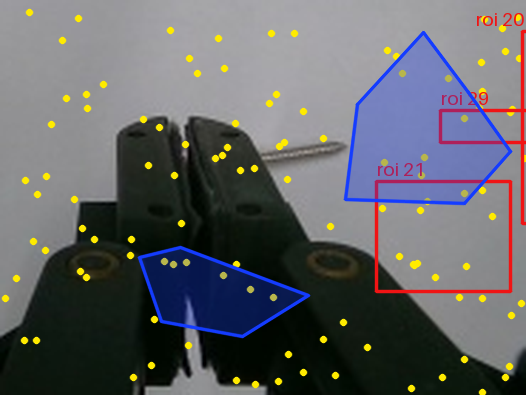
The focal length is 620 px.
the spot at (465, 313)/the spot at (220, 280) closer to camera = the spot at (220, 280)
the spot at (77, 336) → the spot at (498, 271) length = 0.123 m
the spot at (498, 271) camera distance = 0.161 m
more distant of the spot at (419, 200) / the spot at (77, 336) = the spot at (419, 200)
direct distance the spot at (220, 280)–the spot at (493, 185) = 0.102 m
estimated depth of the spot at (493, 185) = 0.164 m
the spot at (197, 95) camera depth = 0.158 m
